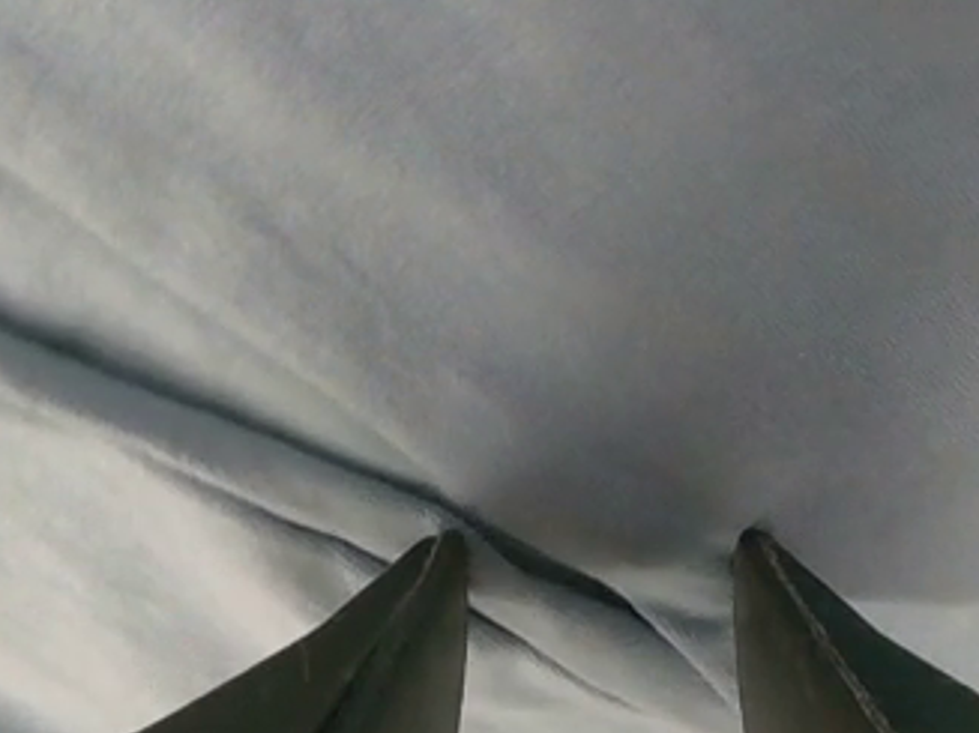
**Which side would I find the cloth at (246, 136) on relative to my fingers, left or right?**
Left

